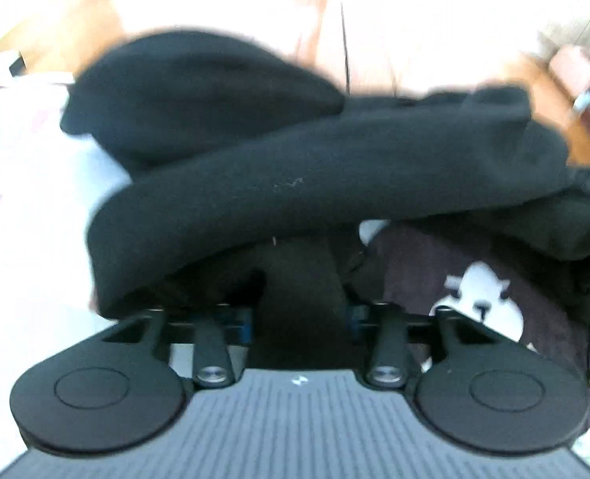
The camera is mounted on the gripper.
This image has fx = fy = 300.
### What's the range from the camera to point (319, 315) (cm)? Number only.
12.3

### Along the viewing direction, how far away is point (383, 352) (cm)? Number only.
7.4

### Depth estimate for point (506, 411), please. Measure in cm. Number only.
4.4

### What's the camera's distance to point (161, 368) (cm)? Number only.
6.3

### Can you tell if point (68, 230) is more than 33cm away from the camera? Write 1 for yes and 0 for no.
0

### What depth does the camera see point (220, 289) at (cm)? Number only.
12.9

